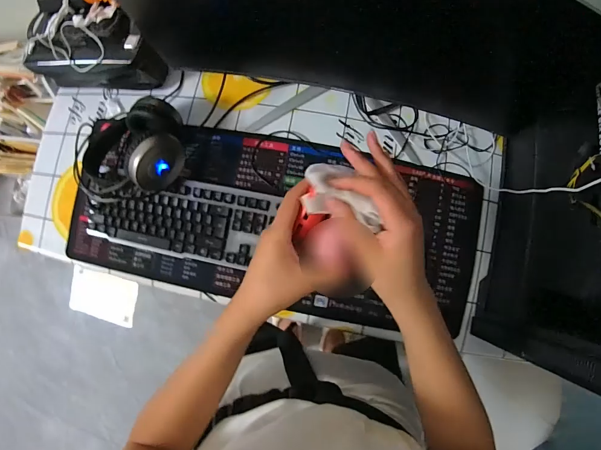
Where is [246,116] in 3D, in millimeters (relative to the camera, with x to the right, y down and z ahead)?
(-96, -199, 654)

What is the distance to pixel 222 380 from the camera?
1.108ft

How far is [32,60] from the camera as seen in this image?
572 mm

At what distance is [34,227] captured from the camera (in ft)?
2.197

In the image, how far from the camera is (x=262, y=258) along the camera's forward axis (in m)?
0.334

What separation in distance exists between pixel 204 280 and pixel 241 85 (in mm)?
364

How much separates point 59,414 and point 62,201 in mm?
1720

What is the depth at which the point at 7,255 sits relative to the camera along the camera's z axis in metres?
1.520

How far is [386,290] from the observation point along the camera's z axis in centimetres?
30.9

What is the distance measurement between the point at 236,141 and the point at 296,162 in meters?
0.119

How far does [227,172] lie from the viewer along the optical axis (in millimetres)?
640

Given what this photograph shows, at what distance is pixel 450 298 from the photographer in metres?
0.597

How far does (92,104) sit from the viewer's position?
679mm

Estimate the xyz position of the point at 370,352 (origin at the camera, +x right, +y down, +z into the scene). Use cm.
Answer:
(14.2, 25.5, 71.2)

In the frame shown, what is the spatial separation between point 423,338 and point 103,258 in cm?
59.2

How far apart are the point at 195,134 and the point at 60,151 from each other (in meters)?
0.334

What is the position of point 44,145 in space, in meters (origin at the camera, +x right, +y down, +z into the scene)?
(-0.572, -0.192, 0.685)
